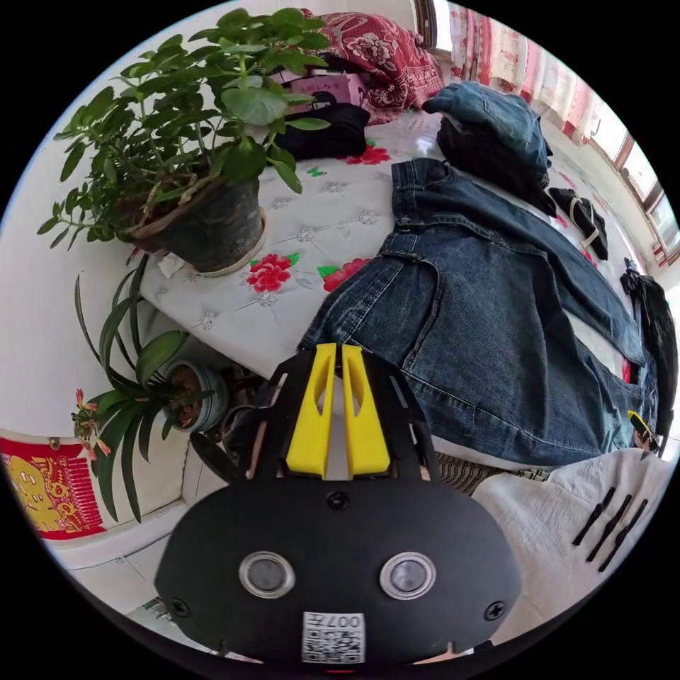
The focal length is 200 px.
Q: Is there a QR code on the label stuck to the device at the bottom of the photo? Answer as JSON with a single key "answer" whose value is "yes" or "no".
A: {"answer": "yes"}
Q: Which sits closer to the camera, point 213,195 or point 245,336, in this frame? Answer in a sentence.
A: Between point 213,195 and point 245,336, the one more in the foreground is point 213,195.
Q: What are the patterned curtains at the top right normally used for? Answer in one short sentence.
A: They are used to cover windows to block light and give privacy.
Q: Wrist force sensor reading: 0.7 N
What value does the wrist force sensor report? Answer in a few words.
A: 0.7 N
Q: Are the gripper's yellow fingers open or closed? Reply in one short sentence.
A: The gripper is closed or very nearly closed.
Q: Would you say point 349,244 or point 263,510 is farther from the camera? Answer in a sentence.
A: Of the two, point 349,244 and point 263,510, the farther is point 349,244.
Q: I need to know which is nearer the camera, the bed @ 312,234 or point 243,416. Answer in a sentence.
A: Of the bed @ 312,234 and point 243,416, the lower depth value goes to the bed @ 312,234.
